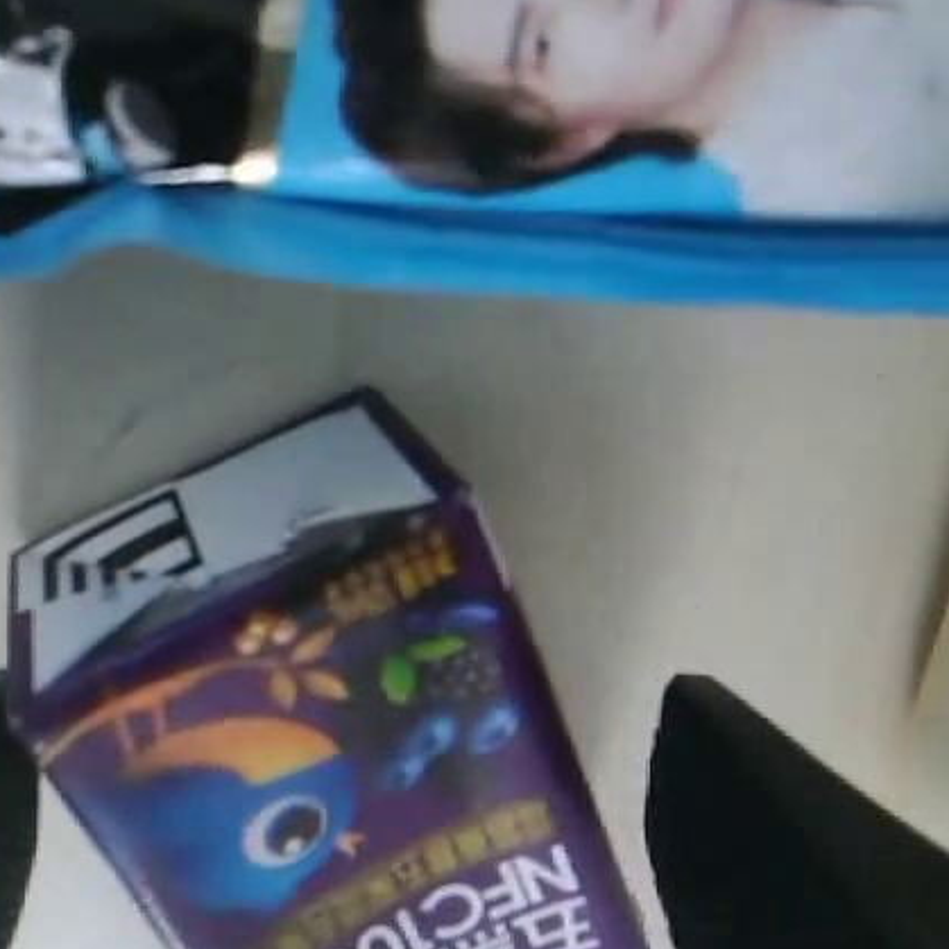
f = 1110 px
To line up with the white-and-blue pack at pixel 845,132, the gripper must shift right.
